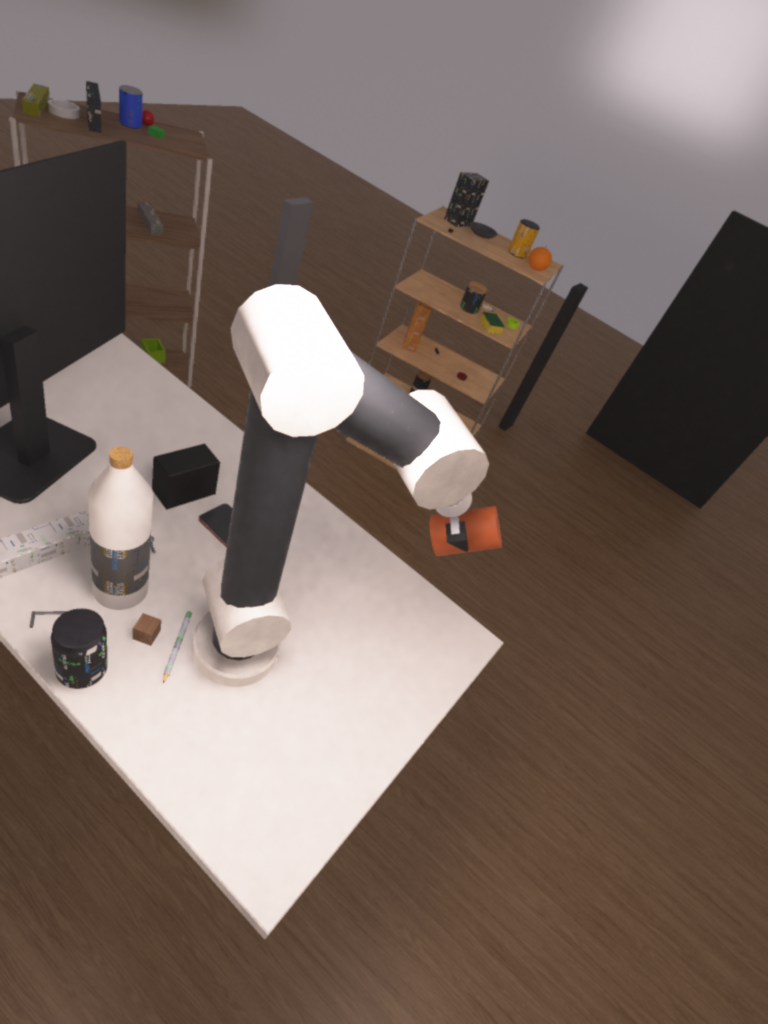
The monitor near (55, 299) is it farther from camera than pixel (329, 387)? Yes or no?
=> Yes
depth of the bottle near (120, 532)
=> Around 902 millimetres
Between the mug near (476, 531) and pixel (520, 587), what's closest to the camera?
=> The mug near (476, 531)
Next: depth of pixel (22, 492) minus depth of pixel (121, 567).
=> Around 170 millimetres
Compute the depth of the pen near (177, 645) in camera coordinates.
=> Around 1009 millimetres
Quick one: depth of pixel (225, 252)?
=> Around 3790 millimetres
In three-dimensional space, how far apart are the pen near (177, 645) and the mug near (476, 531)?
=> Around 524 millimetres
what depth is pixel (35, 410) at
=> Around 1117 millimetres
